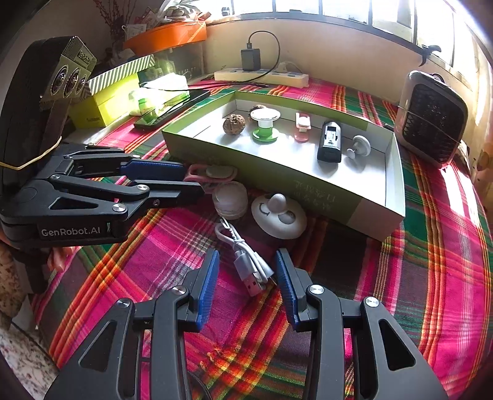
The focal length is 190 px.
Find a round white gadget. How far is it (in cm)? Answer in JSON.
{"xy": [279, 215], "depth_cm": 12.7}
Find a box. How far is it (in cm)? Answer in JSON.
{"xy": [315, 181], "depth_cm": 12.5}
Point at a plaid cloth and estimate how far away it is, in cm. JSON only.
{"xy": [240, 331], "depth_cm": 9.8}
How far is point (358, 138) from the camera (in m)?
0.178
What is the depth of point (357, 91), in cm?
39.0
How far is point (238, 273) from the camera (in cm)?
11.5
